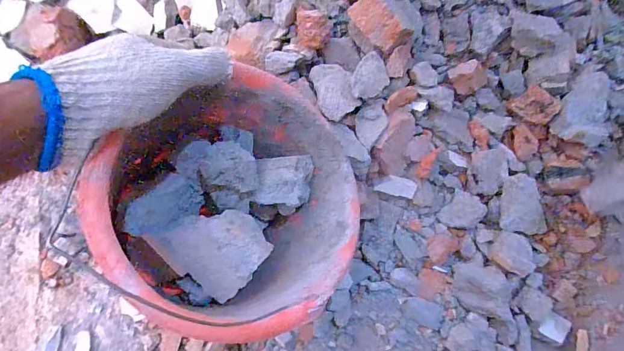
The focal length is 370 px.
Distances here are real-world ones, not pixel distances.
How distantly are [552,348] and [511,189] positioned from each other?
20.0 cm

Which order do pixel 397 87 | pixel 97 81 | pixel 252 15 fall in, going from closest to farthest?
pixel 97 81
pixel 397 87
pixel 252 15

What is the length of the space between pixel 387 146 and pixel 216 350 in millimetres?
339

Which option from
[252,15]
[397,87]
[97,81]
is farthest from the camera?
[252,15]

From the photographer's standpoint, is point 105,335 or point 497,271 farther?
point 105,335

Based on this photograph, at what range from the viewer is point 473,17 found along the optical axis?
1.532 ft

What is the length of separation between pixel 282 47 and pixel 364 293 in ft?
1.079

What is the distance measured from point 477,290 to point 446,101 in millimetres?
237

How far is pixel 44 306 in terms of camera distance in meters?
0.518

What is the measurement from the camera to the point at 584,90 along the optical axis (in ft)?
1.472

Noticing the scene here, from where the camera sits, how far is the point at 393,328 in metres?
0.468

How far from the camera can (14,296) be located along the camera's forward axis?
1.722ft

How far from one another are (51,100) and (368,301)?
404 millimetres

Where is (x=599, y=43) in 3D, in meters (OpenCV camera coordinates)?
(0.372, -0.171, 0.478)

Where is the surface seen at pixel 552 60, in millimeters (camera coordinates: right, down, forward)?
(292, -140, 447)

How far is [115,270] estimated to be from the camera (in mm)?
227

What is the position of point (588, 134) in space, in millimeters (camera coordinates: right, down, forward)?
(334, -49, 446)

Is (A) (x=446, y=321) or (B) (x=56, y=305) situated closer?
(A) (x=446, y=321)

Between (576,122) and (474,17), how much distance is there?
0.582 feet

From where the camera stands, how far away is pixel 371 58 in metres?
0.432

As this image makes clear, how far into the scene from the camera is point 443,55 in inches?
18.49

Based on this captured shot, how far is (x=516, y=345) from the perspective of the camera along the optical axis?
17.73 inches
